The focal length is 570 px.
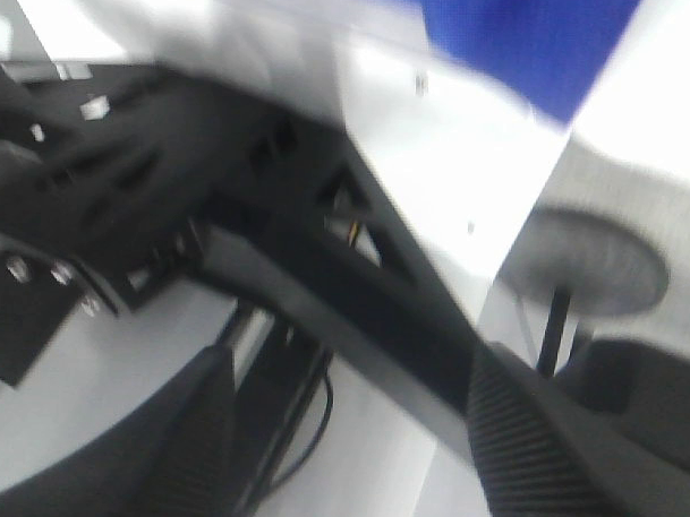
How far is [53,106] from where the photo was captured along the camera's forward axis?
0.403 m

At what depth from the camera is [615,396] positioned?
0.578 feet

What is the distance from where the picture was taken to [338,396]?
447 mm

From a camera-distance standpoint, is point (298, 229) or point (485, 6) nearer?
point (485, 6)

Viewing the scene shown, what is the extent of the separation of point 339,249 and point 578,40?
236 mm

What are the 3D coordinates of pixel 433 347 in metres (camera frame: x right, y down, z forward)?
(0.046, 0.046, 0.295)

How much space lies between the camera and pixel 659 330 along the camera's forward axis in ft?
4.558

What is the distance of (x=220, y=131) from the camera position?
16.52 inches

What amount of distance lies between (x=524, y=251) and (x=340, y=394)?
1.018 metres

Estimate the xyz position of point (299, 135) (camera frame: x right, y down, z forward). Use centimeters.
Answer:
(-3.6, -9.8, 44.7)

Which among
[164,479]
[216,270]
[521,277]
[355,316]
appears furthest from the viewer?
[521,277]

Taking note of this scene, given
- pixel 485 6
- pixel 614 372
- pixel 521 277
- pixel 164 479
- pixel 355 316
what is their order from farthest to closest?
pixel 521 277, pixel 355 316, pixel 614 372, pixel 485 6, pixel 164 479

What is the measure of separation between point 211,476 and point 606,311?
1462 mm

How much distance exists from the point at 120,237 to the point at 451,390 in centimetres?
19.7

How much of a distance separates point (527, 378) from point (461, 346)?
7.72 inches

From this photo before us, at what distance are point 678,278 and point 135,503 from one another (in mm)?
1388

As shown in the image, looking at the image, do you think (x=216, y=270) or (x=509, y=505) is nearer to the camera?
(x=509, y=505)

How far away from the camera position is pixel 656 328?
54.79 inches

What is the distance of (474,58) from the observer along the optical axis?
132mm

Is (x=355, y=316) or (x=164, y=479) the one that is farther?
(x=355, y=316)

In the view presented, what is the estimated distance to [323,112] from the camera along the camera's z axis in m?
0.464

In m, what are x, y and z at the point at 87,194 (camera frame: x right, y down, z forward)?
(-0.151, -0.038, 0.335)

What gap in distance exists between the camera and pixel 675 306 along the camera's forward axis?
4.277 ft
